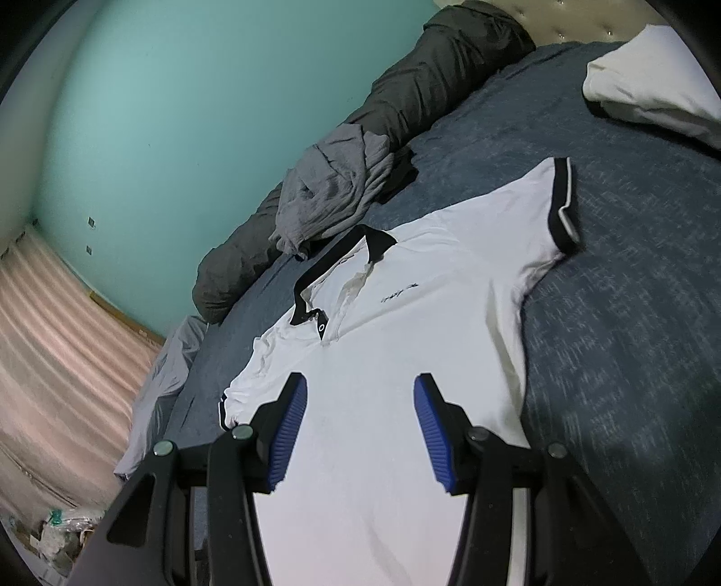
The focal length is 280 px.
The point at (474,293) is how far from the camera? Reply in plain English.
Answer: It's 238 millimeters away.
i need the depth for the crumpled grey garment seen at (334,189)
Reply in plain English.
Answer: Looks like 673 millimeters.
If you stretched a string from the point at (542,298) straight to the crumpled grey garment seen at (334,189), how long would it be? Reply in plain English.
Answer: Around 611 millimeters.
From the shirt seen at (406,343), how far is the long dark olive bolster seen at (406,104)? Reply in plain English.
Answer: About 723 millimeters.
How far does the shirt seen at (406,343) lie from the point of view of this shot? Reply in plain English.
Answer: Roughly 272 millimeters from the viewpoint.
